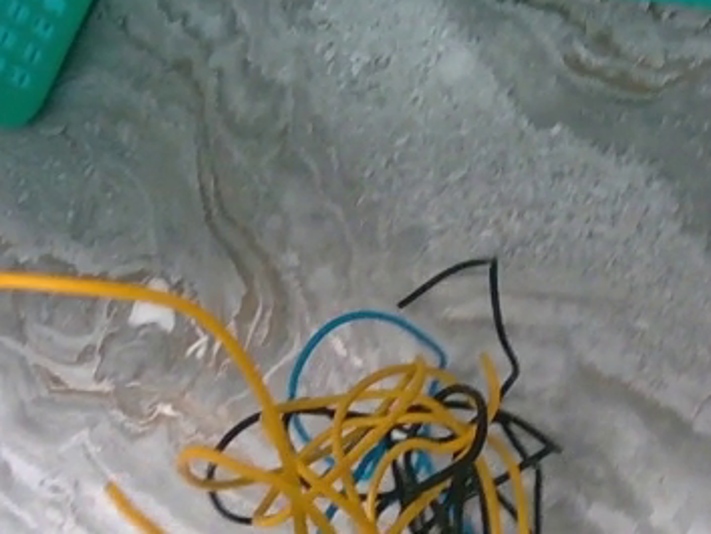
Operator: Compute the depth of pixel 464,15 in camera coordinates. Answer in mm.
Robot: 235 mm
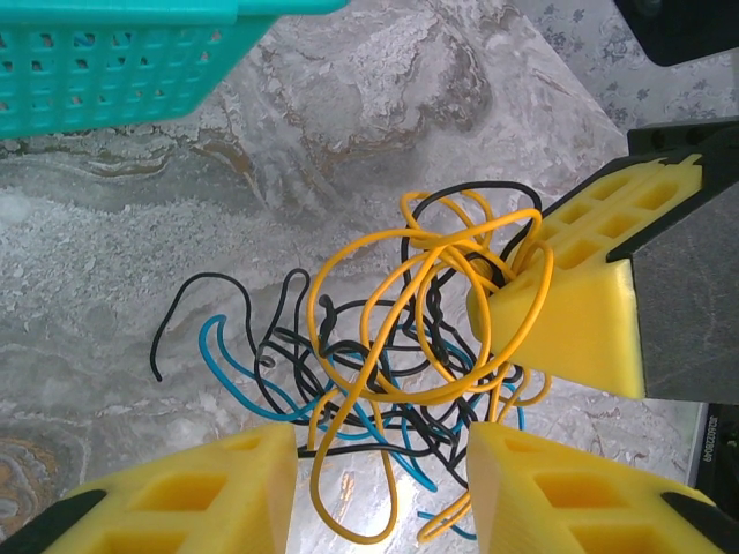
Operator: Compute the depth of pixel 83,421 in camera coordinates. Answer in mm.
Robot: 159 mm
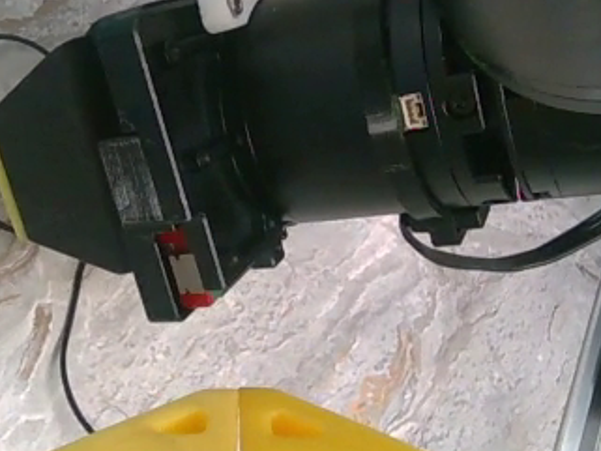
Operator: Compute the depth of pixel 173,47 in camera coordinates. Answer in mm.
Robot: 144 mm
